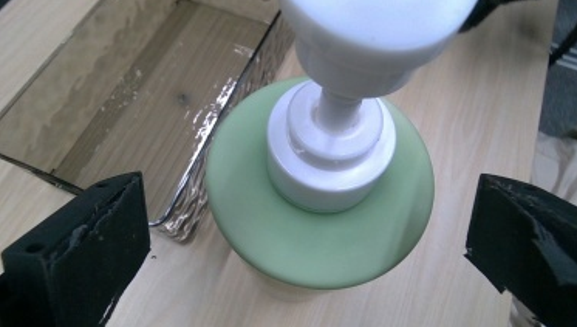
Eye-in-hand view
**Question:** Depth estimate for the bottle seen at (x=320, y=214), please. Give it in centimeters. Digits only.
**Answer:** 11.0

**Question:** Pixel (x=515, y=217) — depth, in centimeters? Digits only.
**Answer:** 7.6

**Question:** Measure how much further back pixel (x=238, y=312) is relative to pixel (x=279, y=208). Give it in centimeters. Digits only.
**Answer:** 15.1

